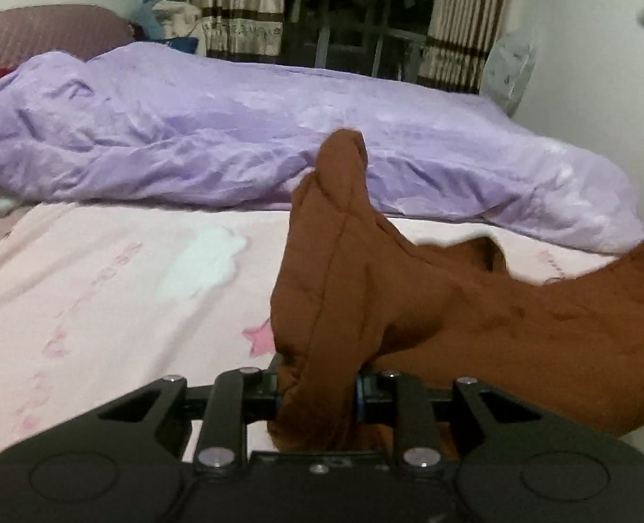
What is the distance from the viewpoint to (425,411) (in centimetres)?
8.0

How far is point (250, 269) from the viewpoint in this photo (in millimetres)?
431

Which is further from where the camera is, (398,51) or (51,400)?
(398,51)

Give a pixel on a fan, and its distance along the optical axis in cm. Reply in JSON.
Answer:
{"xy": [508, 70], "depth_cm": 194.7}

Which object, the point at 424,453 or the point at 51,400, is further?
the point at 51,400

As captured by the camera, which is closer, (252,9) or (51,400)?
(51,400)

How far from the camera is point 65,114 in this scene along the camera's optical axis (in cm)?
58.2

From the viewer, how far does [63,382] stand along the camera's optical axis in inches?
10.39

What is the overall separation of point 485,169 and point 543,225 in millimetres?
160

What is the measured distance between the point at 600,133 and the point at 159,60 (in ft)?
6.992

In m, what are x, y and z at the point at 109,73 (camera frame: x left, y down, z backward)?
(0.745, -0.671, -0.955)

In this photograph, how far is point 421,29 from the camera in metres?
2.603

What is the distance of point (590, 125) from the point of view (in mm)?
1407

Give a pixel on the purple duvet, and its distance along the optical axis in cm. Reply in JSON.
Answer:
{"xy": [228, 153], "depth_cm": 56.8}

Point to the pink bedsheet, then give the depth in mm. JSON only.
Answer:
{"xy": [91, 303], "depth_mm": 350}

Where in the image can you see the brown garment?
(454, 322)

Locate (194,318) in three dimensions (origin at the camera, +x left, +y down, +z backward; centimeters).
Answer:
(13.6, 6.0, -36.1)

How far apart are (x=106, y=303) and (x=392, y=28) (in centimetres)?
329.6

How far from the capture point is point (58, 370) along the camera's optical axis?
0.892 ft

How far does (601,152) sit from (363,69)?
2.452 meters

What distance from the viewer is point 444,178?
0.595 meters
